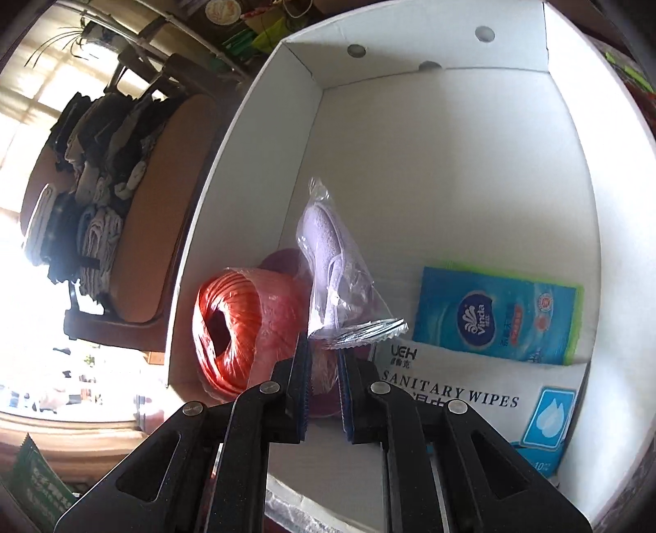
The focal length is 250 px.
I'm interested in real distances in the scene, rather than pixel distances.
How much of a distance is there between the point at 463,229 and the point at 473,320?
0.068 metres

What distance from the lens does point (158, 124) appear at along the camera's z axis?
0.566 meters

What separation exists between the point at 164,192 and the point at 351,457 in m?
0.715

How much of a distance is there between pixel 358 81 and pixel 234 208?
226 millimetres

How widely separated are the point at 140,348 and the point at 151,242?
30.5 centimetres

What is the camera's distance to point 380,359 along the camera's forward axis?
172mm

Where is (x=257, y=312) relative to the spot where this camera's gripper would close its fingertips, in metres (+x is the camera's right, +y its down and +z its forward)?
(-0.038, -0.014, 0.009)

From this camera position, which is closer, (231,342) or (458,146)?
(231,342)

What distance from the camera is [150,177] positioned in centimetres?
54.9

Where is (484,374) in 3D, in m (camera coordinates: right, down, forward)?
(0.100, 0.063, 0.124)

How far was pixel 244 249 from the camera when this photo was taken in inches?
8.71

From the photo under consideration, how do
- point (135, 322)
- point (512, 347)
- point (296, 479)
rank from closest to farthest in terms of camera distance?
point (296, 479)
point (512, 347)
point (135, 322)

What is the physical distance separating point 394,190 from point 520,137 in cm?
13.5

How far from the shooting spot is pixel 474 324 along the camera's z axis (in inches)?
5.89

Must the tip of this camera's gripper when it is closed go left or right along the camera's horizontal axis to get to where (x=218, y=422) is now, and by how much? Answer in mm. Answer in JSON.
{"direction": "left", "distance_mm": 34}

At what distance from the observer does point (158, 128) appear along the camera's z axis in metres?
0.568

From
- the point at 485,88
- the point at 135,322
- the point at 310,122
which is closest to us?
the point at 485,88

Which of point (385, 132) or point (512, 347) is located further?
point (385, 132)

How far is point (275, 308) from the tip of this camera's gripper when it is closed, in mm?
34

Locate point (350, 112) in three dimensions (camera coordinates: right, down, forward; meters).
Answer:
(0.032, -0.183, 0.248)

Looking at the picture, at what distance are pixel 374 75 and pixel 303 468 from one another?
379 mm

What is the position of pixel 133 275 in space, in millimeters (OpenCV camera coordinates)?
(-516, 10, 548)

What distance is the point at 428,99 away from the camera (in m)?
0.199

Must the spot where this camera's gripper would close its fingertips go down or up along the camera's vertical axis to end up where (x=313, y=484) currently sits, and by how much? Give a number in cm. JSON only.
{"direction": "down", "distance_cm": 7.7}

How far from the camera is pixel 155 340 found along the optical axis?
603mm

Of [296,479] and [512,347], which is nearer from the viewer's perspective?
[296,479]

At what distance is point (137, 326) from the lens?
0.551 m
